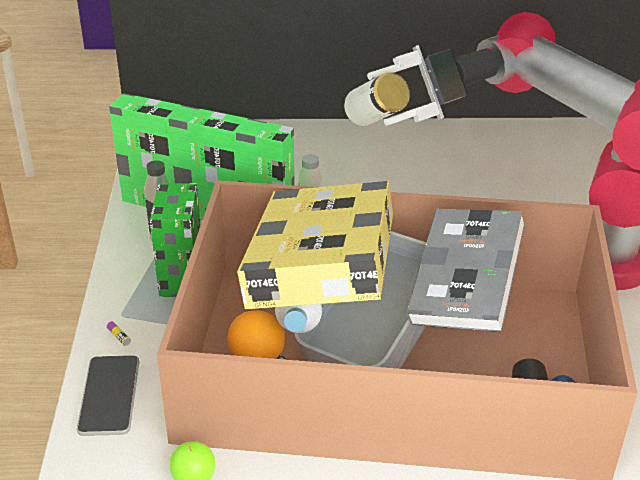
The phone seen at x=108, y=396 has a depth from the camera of 1.42 m.
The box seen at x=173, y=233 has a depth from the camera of 1.53 m.
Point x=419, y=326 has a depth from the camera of 1.43 m.
